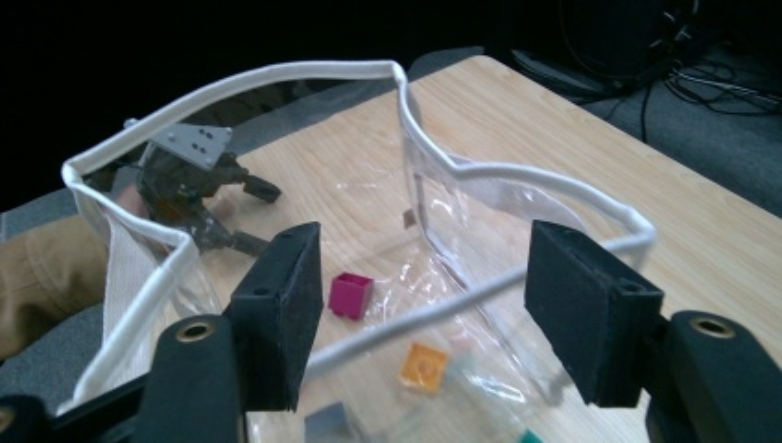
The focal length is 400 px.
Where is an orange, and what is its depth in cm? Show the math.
Pixel: (425, 366)
Edges: (415, 390), (432, 347)
Span in pixels = √((432 − 415)² + (390 − 347)²) = 46 px
Real span ≈ 3.5 cm
Distance = focal length × real span ÷ span in pixels = 400 × 3.5 ÷ 46 = 30.4 cm
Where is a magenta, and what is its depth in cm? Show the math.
Pixel: (353, 298)
Edges: (345, 316), (355, 273)
Span in pixels = √((355 − 345)² + (316 − 273)²) = 44 px
Real span ≈ 4.1 cm
Distance = focal length × real span ÷ span in pixels = 400 × 4.1 ÷ 44 = 37.3 cm
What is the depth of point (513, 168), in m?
0.19
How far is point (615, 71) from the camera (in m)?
1.51
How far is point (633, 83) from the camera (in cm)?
155.5
